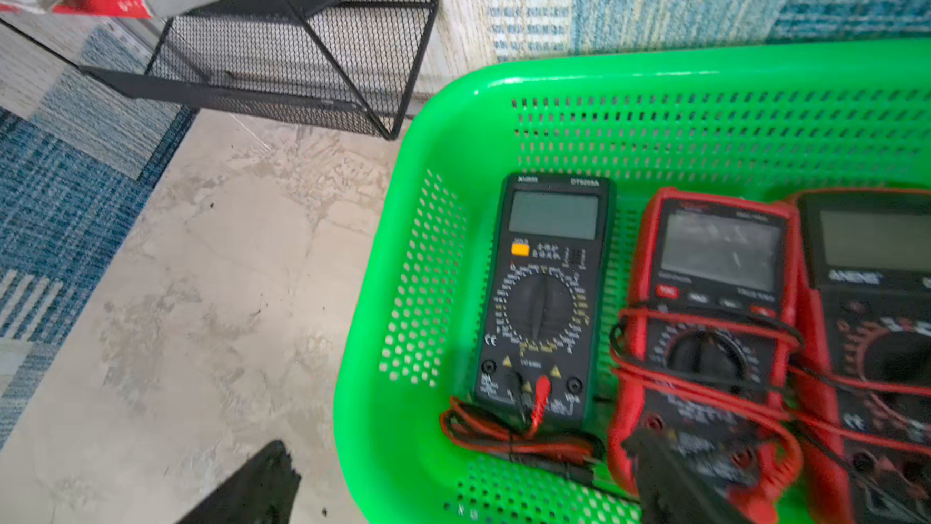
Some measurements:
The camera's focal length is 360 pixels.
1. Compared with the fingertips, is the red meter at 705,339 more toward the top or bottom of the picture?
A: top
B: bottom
A
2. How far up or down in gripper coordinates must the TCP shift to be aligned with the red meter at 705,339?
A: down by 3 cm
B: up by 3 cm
A
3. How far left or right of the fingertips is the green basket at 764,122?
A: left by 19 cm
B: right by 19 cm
B
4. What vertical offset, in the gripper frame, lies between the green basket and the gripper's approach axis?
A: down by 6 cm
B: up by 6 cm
B
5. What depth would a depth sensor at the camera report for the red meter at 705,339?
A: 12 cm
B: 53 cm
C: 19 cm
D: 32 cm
C
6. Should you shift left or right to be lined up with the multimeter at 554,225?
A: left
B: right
B
